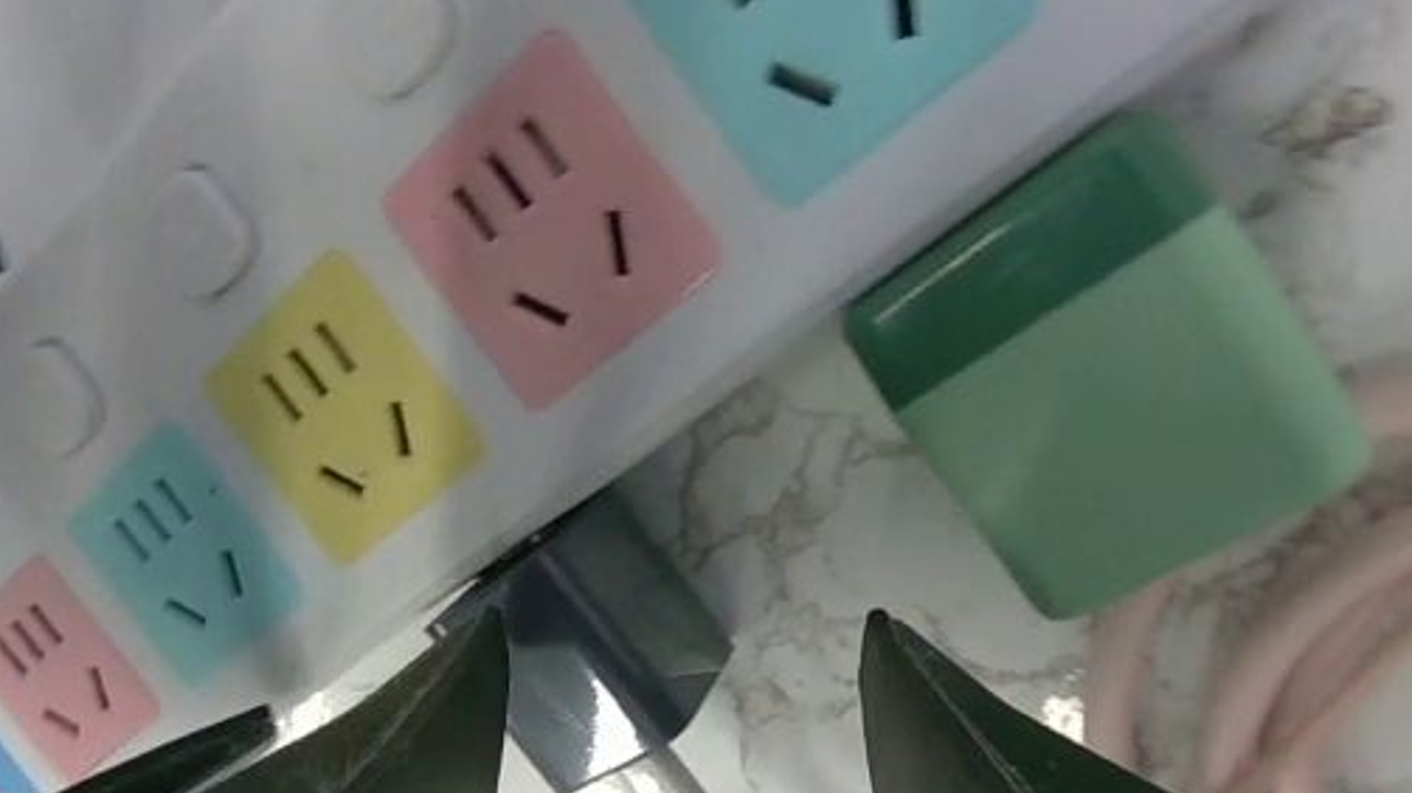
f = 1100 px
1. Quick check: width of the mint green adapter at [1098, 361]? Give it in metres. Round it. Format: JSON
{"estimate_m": 0.04}
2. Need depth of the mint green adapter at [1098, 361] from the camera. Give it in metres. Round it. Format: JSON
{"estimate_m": 0.12}
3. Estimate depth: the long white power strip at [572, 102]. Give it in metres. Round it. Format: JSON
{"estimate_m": 0.13}
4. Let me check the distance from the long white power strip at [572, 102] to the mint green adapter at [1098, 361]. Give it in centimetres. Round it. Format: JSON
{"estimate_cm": 7}
